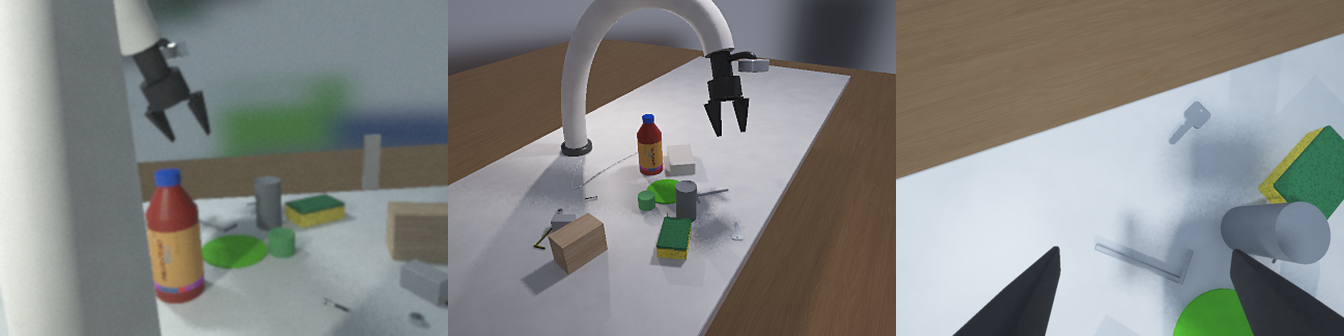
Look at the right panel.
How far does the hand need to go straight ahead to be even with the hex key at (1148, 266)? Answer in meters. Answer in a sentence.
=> The forward offset of the hex key at (1148, 266) from the gripper's fingertips along the gripper's pointing direction is 0.130 metres.
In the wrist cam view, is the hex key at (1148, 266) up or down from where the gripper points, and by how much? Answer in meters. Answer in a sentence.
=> The vertical component of the hex key at (1148, 266)'s offset from the gripper axis, in the wrist image, is 0.089 metres down.
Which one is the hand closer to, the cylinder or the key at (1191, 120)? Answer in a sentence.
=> Of the cylinder and the key at (1191, 120), the one closer to the gripper's fingertips is the cylinder.
